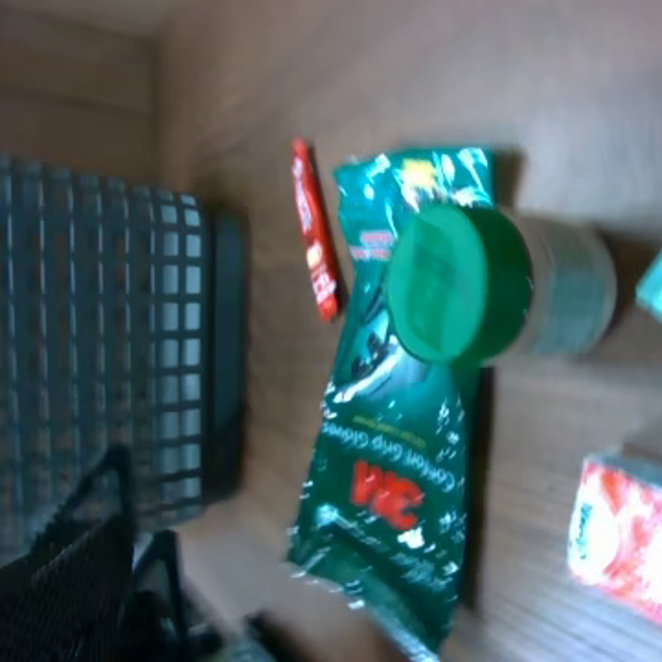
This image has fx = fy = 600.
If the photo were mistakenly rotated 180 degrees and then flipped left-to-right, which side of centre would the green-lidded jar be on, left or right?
right
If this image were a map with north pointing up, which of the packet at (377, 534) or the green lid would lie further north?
the green lid
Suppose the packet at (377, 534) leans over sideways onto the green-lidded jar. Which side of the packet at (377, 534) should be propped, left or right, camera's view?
right
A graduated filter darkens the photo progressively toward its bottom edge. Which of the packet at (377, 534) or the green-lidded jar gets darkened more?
the packet
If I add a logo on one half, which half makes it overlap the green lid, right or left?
right
